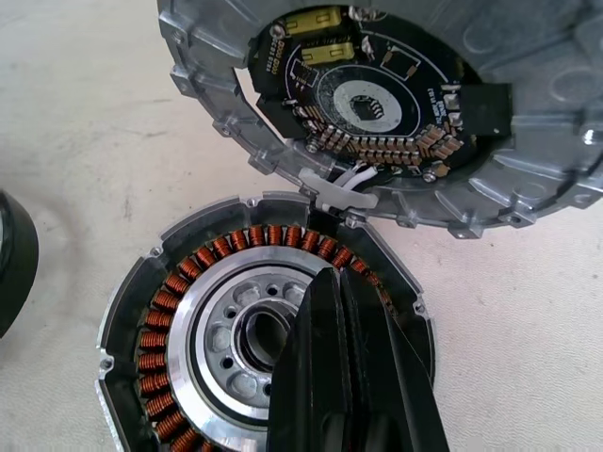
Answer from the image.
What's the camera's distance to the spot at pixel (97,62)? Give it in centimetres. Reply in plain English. 19.1 centimetres, roughly.
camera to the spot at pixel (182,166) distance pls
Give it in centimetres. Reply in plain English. It's roughly 16.1 centimetres from the lens.
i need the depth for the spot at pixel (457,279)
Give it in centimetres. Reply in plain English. The depth is 13.9 centimetres.
